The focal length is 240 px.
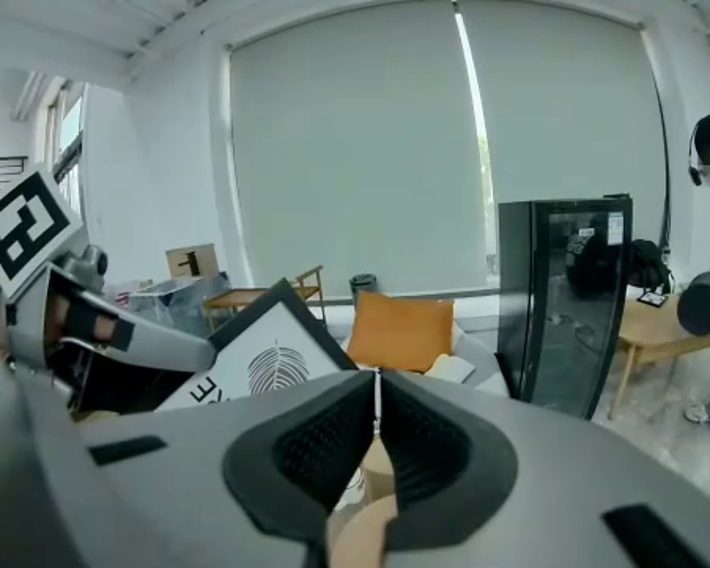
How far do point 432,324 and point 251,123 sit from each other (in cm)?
179.2

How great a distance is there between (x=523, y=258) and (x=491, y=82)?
1.190m

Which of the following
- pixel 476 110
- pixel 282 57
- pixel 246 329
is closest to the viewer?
pixel 246 329

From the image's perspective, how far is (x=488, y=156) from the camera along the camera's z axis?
1.144 meters

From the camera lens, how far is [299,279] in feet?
3.772

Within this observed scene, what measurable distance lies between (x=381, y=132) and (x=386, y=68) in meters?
0.438

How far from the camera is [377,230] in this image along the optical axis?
1.455 m

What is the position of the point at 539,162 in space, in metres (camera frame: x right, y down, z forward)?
(1.109, -0.723, 1.071)

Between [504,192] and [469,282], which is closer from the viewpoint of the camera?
[504,192]

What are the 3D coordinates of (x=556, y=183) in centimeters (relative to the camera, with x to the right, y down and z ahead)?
(124.0, -60.6, 107.9)

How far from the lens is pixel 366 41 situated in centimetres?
107.7

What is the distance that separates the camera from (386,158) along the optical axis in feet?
4.257

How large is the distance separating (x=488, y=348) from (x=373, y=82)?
65.59 inches

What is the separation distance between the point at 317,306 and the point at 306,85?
1550mm

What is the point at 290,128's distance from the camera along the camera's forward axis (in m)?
1.376

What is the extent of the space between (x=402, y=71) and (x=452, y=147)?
0.582 meters

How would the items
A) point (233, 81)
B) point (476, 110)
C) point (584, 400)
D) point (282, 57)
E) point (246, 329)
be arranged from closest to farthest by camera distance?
point (246, 329), point (584, 400), point (476, 110), point (282, 57), point (233, 81)

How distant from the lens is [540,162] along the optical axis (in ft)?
3.505

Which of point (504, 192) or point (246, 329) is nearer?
point (246, 329)

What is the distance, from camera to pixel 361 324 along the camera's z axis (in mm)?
1264

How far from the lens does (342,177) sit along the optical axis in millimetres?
1398

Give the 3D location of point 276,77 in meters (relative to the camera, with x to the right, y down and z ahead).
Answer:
(-0.595, -1.414, 1.285)

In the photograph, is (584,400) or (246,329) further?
(584,400)
